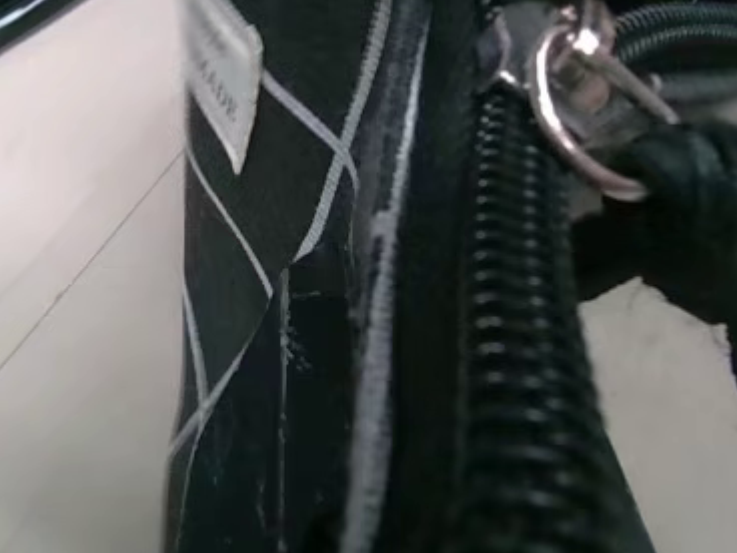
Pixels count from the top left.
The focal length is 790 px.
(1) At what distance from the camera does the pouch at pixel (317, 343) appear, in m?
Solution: 0.072 metres
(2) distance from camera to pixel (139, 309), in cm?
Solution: 21.1 centimetres
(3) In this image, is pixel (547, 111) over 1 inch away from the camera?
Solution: yes
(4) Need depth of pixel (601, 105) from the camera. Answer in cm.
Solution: 7.1 centimetres
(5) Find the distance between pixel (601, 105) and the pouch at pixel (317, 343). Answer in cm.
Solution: 3.3 centimetres
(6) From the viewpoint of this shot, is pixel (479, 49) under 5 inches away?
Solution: yes
